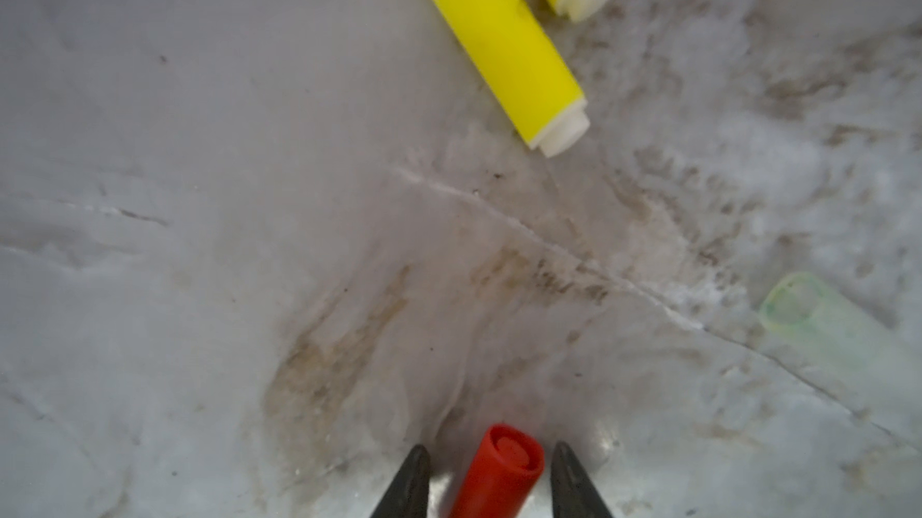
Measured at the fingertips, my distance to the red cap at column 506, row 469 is 1.1 centimetres.
